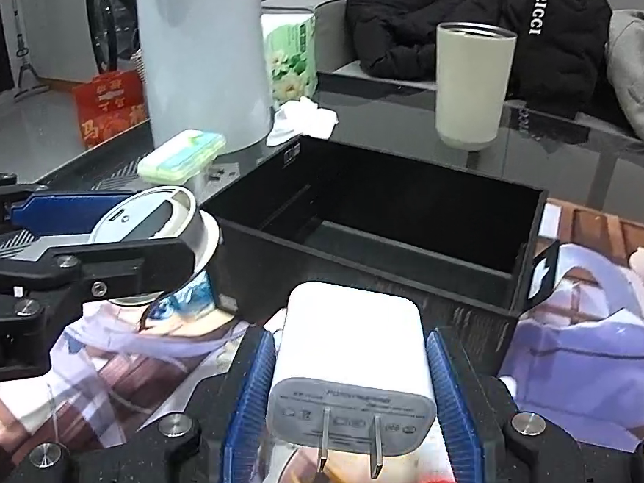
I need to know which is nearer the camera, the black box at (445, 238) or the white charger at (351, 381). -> Out of the black box at (445, 238) and the white charger at (351, 381), closest to the camera is the white charger.
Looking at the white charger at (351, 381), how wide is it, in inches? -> Measured across, the white charger at (351, 381) comes to 1.5 in.
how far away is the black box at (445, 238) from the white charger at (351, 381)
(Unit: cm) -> Measured in 3D, the distance from the white charger at (351, 381) to the black box at (445, 238) is 20.6 cm.
